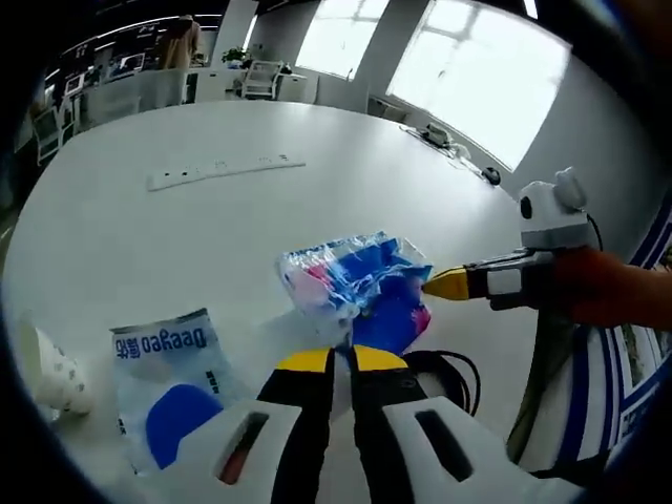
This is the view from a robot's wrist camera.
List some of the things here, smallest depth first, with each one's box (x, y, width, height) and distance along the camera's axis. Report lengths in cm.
1. blue white plastic packet: [276, 232, 156, 123]; 16.0 cm
2. black cable: [402, 351, 80, 65]; 19.4 cm
3. white power strip: [147, 154, 159, 38]; 24.8 cm
4. white office chair: [242, 61, 40, 39]; 219.2 cm

